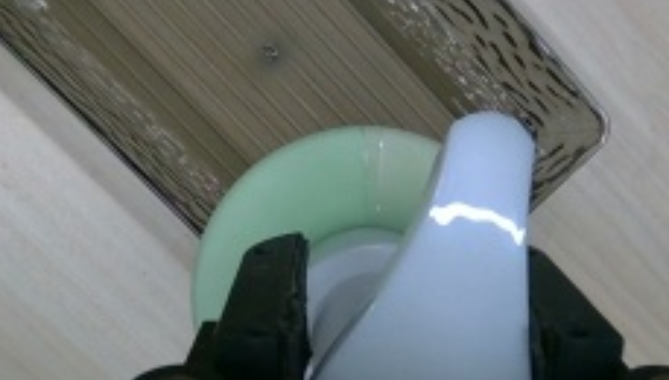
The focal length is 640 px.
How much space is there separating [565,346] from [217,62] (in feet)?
0.915

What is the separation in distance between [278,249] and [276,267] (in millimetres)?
12

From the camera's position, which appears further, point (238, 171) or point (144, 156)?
point (238, 171)

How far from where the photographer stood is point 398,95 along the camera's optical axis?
13.08 inches

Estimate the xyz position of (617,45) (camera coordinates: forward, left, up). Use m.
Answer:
(0.335, -0.147, 0.074)

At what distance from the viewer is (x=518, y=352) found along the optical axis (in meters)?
0.082

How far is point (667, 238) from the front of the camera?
339 millimetres

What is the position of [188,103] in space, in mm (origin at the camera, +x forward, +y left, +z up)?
(329, 74, 43)

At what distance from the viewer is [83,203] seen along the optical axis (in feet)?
1.086

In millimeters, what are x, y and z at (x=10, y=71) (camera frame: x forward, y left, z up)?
(327, 164, 60)

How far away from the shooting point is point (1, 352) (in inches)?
13.13

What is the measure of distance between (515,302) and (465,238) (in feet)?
0.035

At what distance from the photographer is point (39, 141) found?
329mm

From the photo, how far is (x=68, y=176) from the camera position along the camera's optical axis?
33.0cm

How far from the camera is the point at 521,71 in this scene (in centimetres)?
29.1

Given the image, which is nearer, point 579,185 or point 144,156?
point 144,156

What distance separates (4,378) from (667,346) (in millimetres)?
364

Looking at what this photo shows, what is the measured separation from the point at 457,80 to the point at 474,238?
0.258 m

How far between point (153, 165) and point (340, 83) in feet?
0.344

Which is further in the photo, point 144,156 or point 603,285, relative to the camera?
point 603,285

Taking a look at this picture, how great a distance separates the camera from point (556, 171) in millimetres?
268
